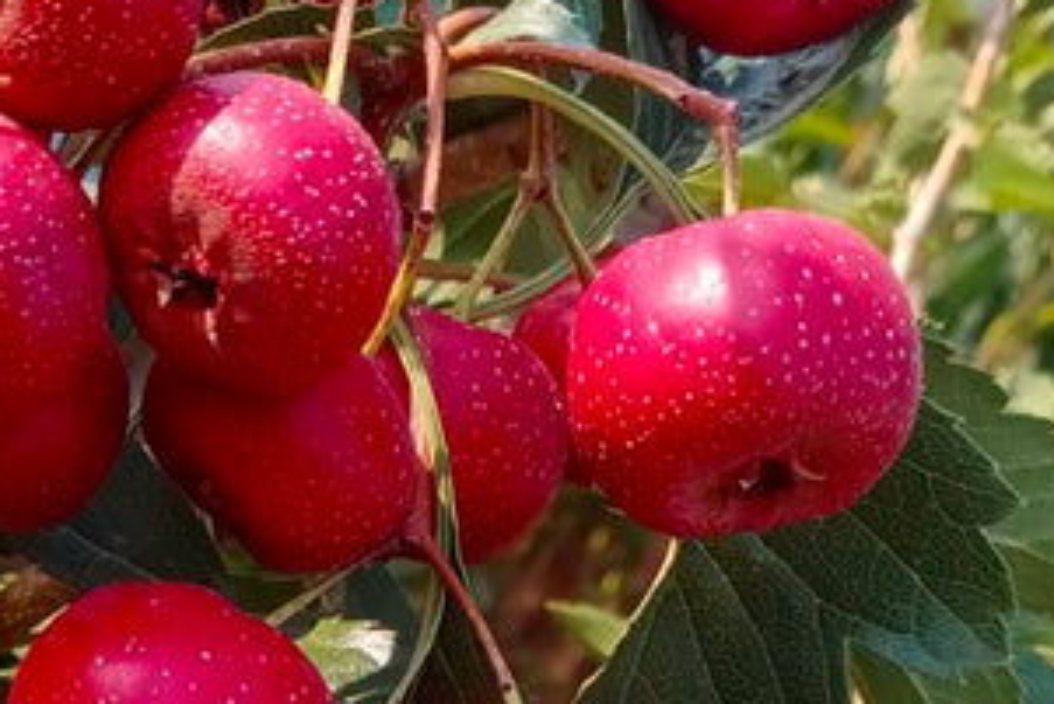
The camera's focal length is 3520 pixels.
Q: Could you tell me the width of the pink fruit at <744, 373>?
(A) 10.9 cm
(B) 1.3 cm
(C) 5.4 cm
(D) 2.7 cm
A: (D)
